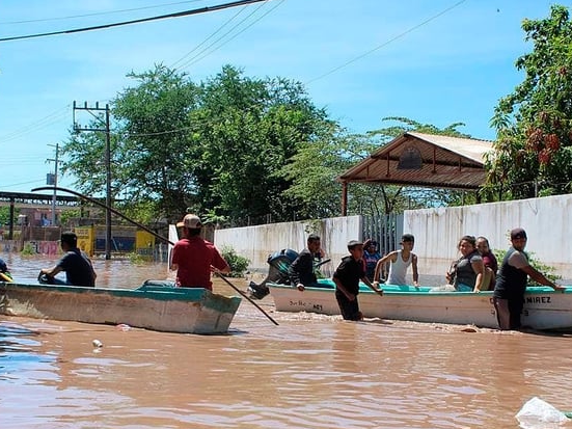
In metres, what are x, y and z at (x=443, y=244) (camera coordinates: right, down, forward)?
(3.73, 0.71, 20.05)

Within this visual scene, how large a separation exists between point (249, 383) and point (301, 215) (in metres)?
28.0

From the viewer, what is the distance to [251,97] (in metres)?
50.0

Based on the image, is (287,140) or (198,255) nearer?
(198,255)

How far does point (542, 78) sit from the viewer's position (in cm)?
2134

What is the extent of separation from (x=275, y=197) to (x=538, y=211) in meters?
21.9

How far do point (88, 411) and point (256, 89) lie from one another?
1780 inches

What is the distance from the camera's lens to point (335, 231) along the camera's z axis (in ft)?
83.4

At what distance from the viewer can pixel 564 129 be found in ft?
63.2

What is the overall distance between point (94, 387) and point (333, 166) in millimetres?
24551

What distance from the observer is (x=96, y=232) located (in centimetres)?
5968

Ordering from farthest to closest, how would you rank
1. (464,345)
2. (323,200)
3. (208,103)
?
1. (208,103)
2. (323,200)
3. (464,345)

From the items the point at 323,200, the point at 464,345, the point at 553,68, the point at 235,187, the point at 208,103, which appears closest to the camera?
the point at 464,345

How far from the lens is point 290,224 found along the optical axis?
30.0m

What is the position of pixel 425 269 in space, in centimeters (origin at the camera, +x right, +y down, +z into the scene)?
(341, 135, 2075)

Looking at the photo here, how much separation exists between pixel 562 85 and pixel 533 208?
3611 millimetres

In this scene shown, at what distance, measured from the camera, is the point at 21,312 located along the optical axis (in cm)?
1283

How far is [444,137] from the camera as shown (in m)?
24.9

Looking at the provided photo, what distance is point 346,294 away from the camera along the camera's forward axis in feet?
43.8

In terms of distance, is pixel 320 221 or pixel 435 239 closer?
pixel 435 239

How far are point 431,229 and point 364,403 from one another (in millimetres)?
14311

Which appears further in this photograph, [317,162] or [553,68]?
[317,162]

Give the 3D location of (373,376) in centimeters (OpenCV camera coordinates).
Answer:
(82, 153, 799)
